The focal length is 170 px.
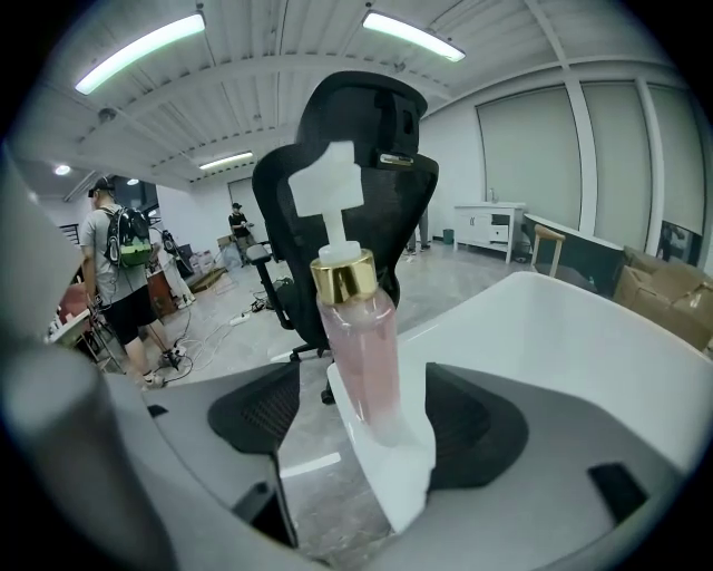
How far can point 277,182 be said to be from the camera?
0.798ft

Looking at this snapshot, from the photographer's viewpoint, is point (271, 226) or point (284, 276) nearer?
point (271, 226)

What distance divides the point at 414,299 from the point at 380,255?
1.05 m

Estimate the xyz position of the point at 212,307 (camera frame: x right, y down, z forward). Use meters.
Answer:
(-2.094, 0.313, 1.949)

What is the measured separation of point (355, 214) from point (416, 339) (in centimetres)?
29.7

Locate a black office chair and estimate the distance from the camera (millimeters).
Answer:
(358, 146), 257 millimeters

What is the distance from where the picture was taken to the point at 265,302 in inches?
70.85

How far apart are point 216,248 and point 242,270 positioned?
1.30 meters

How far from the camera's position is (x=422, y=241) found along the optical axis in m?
2.75

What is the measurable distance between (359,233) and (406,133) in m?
0.24

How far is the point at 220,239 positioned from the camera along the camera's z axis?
374.4 cm

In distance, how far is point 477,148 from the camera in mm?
2009

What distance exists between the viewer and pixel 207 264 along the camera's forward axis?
3509 millimetres

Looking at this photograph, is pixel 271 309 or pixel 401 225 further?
pixel 271 309

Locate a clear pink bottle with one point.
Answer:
[362, 358]

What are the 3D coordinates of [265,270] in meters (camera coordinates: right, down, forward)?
(-0.378, -0.060, 0.629)

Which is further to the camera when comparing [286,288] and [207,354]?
[207,354]

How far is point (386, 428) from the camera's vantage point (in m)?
0.17

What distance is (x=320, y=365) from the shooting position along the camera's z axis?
0.94 m
